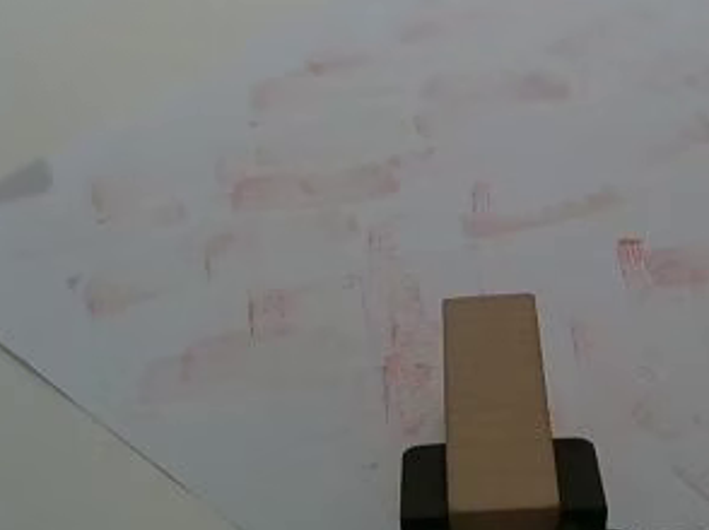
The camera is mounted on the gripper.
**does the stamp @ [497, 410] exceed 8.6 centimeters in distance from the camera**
yep

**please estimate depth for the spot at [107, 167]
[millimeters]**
The distance from the camera to the spot at [107, 167] is 263 millimeters.

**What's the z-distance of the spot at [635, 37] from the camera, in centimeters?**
The estimated depth of the spot at [635, 37] from the camera is 29.1 centimeters.

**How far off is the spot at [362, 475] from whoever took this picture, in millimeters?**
In camera coordinates, the spot at [362, 475] has a depth of 195 millimeters.

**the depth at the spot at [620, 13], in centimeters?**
The camera sees the spot at [620, 13] at a depth of 30.1 centimeters.

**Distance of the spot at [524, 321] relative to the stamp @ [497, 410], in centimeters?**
The distance of the stamp @ [497, 410] from the spot at [524, 321] is about 2.1 centimeters.

